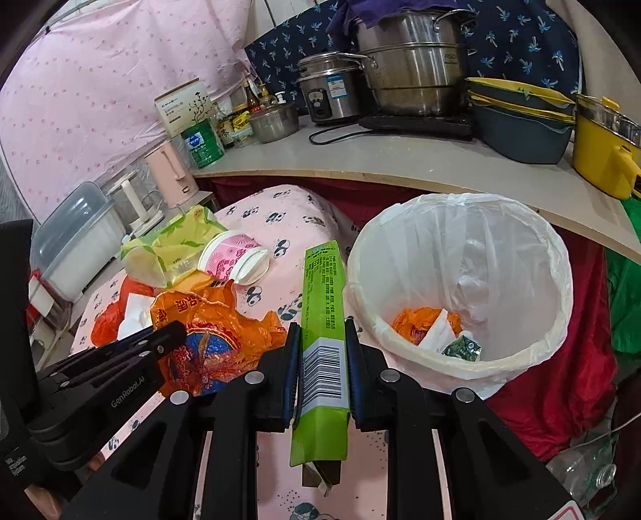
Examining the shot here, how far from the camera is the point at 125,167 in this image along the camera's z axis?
0.73 meters

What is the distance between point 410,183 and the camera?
0.34 meters

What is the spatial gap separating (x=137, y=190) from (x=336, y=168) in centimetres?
70.1

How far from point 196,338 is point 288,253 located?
186mm

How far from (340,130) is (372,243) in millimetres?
508

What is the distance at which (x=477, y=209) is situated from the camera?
10.93 inches

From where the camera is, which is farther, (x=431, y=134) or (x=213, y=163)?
(x=213, y=163)

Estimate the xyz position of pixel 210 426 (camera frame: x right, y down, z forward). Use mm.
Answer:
(-35, 49, 60)

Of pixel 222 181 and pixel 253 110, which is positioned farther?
pixel 253 110

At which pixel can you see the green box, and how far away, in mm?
(322, 320), 111 mm

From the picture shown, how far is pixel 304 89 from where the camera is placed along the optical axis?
657 mm

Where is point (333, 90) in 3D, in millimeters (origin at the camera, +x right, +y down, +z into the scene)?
(34, -539, 607)

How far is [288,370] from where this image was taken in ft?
0.27

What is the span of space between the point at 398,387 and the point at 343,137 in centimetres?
60.7

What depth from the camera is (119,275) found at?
503 millimetres

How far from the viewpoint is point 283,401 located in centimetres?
7.0

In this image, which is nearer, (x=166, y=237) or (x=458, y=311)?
(x=166, y=237)

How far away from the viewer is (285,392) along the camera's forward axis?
0.07m
